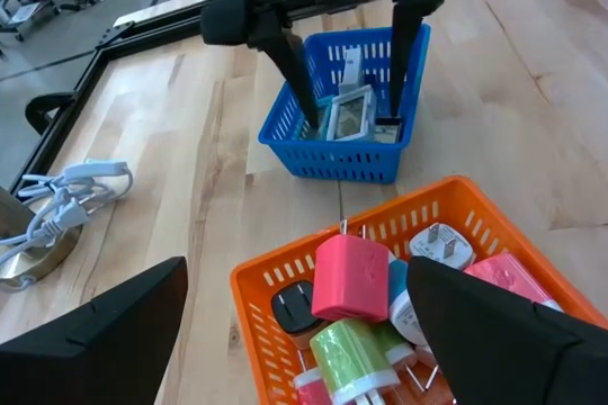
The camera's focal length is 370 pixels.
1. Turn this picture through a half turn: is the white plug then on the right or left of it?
left
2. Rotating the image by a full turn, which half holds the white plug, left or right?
right
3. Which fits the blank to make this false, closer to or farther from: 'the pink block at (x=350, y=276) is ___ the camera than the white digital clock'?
farther from
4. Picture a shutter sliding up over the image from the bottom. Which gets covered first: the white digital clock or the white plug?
the white plug
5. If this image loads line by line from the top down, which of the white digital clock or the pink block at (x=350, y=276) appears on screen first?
the white digital clock
